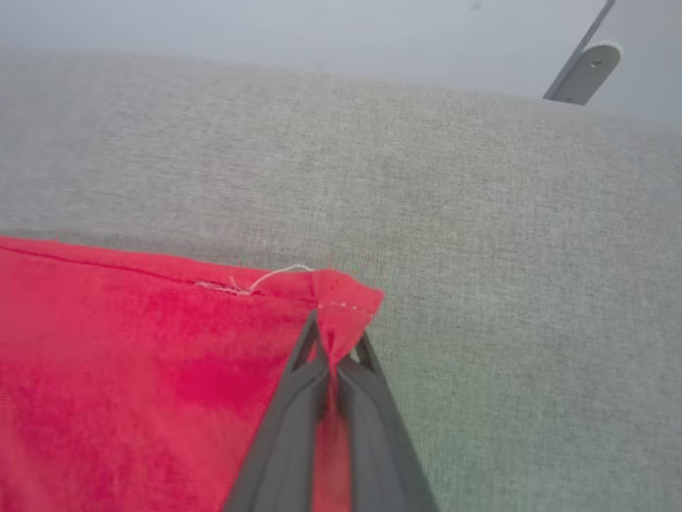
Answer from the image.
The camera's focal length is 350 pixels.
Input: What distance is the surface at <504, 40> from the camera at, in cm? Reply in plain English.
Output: The estimated depth of the surface at <504, 40> from the camera is 32.6 cm.
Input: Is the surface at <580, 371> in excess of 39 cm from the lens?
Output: no
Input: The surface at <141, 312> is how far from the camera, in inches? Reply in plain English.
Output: Seen from the camera, the surface at <141, 312> lies at a depth of 5.5 in.
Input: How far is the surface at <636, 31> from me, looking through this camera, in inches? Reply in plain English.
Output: The surface at <636, 31> has a depth from the camera of 11.9 in.
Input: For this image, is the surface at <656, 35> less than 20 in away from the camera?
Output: yes
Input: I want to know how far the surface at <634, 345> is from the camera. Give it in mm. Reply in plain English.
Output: From the lens, the surface at <634, 345> is about 163 mm away.
